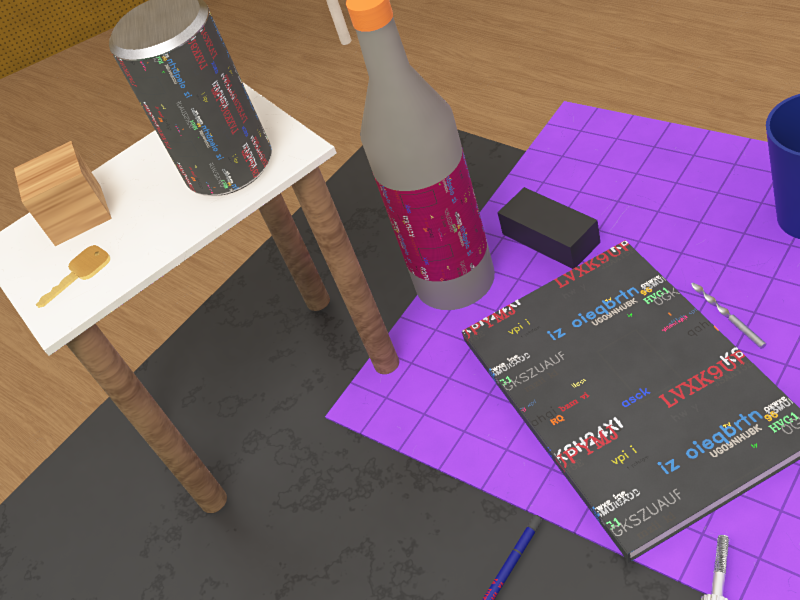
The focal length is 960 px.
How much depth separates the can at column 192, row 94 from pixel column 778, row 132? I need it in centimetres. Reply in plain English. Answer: By about 19.9cm.
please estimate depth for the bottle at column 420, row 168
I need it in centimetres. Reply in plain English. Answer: The depth is 74.4cm.
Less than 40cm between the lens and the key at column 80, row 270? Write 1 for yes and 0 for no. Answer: 0
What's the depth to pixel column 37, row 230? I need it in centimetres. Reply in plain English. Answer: Its depth is about 68.9cm.
